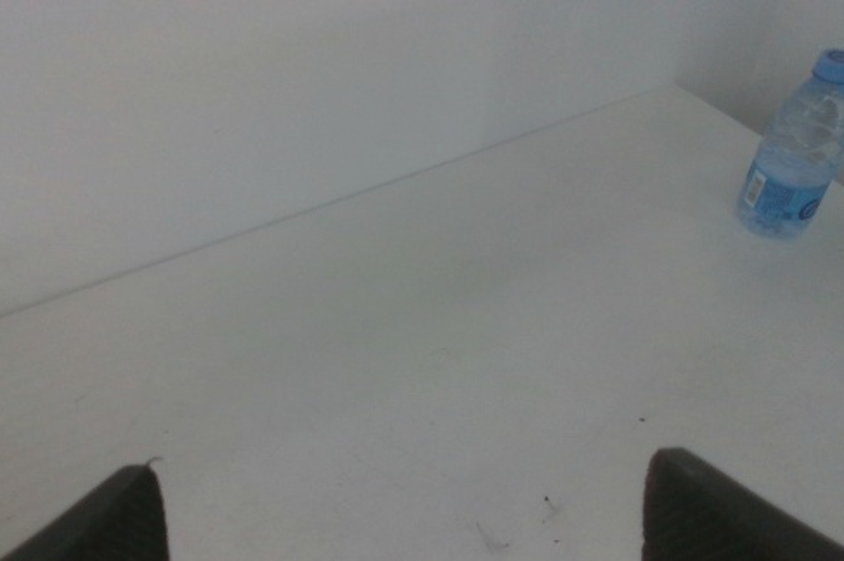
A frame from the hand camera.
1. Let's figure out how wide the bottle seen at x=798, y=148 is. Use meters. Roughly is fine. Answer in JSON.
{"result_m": 0.06}
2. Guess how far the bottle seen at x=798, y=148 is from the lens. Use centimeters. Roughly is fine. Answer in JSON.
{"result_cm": 63}
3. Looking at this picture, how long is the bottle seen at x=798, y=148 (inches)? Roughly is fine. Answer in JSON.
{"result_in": 6}
